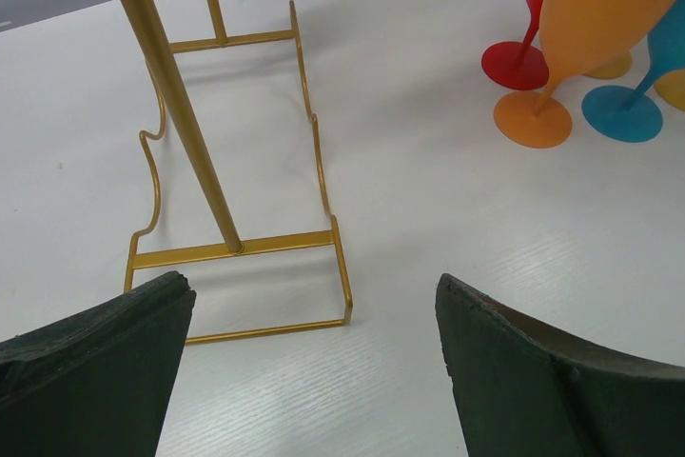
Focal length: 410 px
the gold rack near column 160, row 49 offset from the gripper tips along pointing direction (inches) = 2.6
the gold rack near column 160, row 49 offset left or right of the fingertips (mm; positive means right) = -56
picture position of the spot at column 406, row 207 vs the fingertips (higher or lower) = higher
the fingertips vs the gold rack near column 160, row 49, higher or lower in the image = lower
